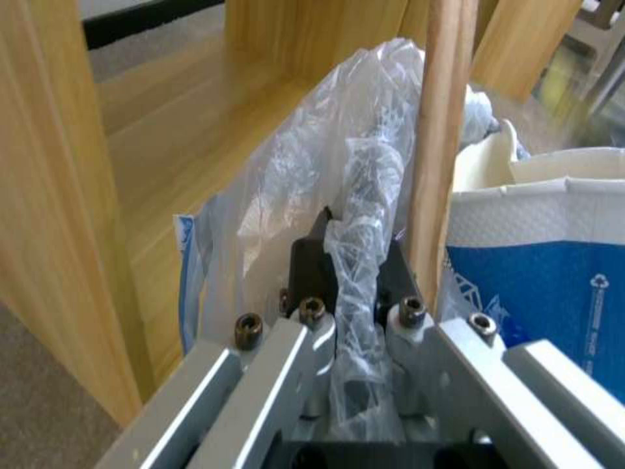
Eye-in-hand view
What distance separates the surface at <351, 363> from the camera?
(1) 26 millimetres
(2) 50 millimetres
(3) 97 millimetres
3
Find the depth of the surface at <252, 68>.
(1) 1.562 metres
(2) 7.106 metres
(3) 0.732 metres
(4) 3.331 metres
3
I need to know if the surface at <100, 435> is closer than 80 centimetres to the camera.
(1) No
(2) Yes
2
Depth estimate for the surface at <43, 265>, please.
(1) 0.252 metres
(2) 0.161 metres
1
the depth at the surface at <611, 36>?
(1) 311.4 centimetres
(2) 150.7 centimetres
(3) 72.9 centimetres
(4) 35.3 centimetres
2
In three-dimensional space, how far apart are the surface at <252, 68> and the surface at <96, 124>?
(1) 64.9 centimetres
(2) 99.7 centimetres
1
